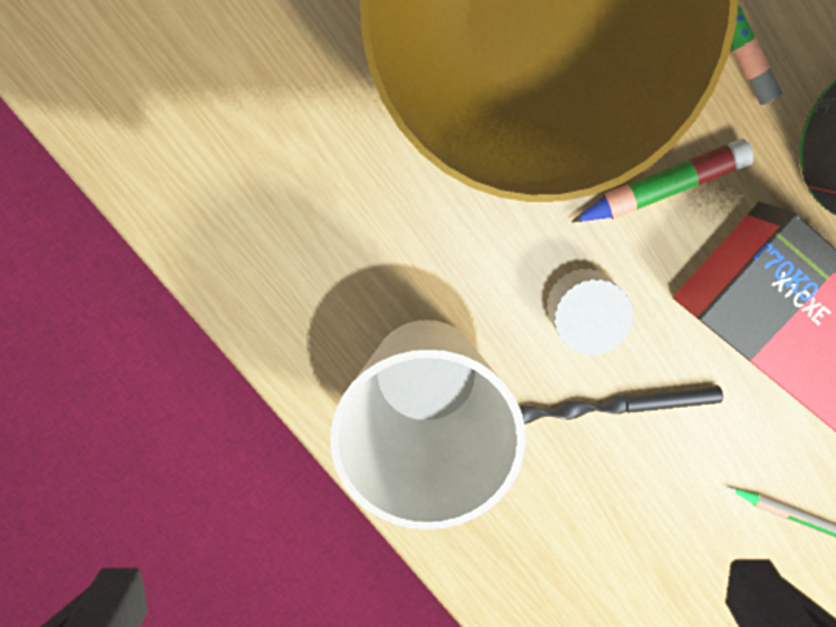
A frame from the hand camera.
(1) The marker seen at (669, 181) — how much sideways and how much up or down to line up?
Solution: Right: 11 cm; up: 3 cm
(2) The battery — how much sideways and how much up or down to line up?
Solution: Right: 14 cm; up: 8 cm
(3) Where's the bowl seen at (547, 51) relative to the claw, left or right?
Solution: Right
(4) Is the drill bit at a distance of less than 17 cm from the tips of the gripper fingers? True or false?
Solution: False
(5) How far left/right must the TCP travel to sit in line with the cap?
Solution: Right: 7 cm
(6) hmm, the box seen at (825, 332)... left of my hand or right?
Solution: Right
